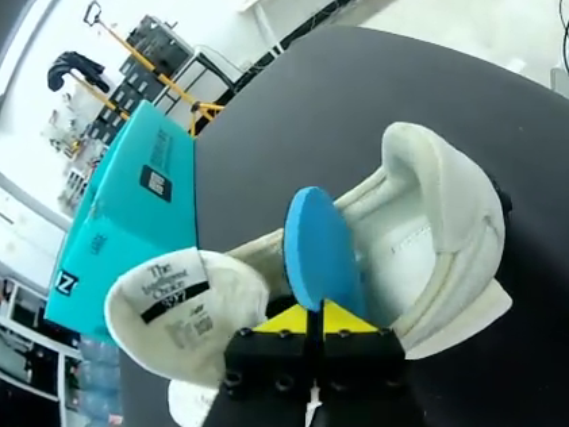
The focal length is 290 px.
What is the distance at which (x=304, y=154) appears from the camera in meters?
0.323

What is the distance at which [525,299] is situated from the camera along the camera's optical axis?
117mm

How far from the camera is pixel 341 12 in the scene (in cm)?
251.2

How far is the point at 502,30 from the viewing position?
1.055 m

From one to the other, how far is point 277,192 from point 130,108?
105.23 inches

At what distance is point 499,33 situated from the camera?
106.2 centimetres

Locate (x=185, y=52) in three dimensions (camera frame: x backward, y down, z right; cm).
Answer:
(-218.2, -144.4, -93.1)

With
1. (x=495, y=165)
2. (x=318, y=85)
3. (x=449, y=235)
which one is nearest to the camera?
(x=449, y=235)

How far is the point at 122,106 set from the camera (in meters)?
2.264

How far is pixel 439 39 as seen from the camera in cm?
137.5

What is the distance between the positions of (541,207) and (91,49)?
3.285m

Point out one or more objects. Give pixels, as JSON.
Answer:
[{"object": "shoe", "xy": [435, 222]}]

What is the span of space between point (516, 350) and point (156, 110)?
26.98 inches

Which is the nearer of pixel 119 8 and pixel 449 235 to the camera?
pixel 449 235

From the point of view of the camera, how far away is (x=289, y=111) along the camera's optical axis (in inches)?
15.79

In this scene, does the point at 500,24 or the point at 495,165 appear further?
the point at 500,24

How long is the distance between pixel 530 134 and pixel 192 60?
266.7 cm

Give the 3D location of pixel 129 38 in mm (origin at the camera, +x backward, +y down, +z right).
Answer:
(-1956, -1559, -1471)
